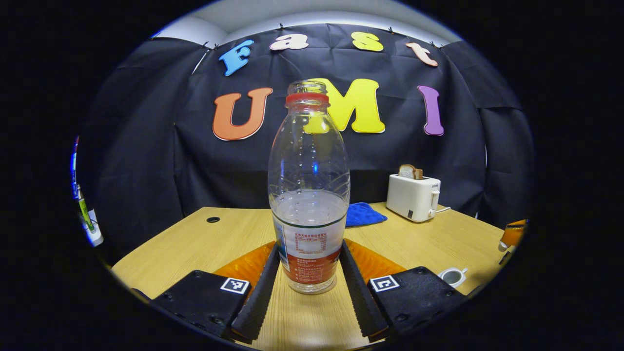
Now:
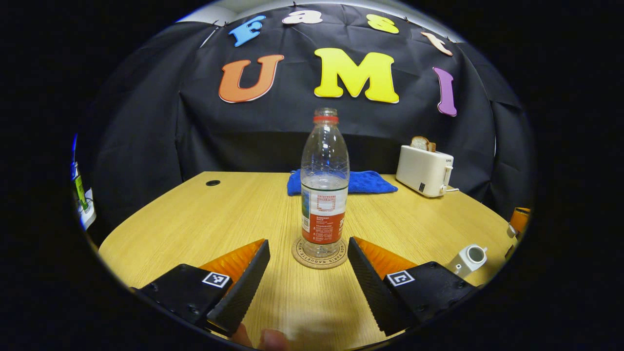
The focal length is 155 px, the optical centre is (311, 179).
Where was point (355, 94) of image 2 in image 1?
[341, 128]
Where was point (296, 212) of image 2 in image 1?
hidden
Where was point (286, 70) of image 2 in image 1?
[275, 105]
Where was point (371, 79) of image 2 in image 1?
[357, 109]
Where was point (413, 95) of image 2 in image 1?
[399, 120]
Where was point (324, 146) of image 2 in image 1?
moved
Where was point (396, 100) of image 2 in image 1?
[382, 129]
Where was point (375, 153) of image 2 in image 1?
[364, 184]
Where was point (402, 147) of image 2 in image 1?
[390, 176]
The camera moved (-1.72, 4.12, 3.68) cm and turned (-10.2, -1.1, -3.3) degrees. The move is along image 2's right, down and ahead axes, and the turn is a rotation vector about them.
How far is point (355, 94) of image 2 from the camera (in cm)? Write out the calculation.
Match in image 1: (341, 128)
Lens distortion: too large to triangulate
Estimated depth ≈ 46.1 cm
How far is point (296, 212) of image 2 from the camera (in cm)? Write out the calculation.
Match in image 1: hidden, so can't triangulate
Estimated depth ≈ 31.2 cm
